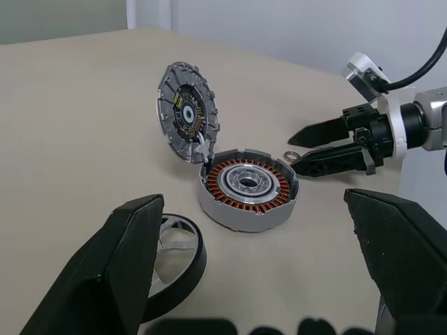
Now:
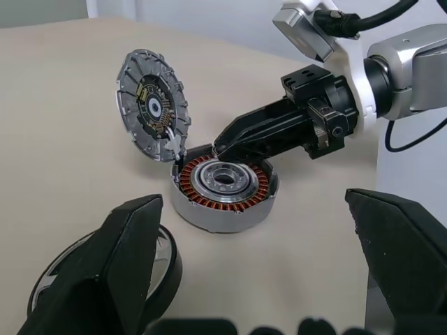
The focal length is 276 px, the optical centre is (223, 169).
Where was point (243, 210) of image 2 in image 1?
[264, 211]
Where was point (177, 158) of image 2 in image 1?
[206, 161]
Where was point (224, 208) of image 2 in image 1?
[247, 208]
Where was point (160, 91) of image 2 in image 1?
[194, 99]
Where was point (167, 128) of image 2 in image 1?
[198, 133]
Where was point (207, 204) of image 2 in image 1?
[231, 204]
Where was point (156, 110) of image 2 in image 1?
[189, 116]
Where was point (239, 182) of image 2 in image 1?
[262, 186]
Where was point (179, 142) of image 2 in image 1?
[208, 146]
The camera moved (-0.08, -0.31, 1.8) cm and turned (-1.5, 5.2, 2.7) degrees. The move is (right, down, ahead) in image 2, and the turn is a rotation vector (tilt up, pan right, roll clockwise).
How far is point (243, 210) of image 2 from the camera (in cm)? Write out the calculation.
Same point in image 1: (264, 211)
Lens distortion: small
Corrected for the turn = (264, 211) rotated by (1.5, -5.2, -2.7) degrees = (240, 202)
Parallax in y = 202 − 210 = -8 px, too small to triangulate
Depth ≈ 19.6 cm
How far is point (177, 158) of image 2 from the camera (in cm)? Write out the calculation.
Same point in image 1: (206, 161)
Lens distortion: small
Corrected for the turn = (206, 161) rotated by (1.5, -5.2, -2.7) degrees = (180, 155)
Parallax in x = 180 − 177 = 3 px, too small to triangulate
Depth ≈ 22.1 cm
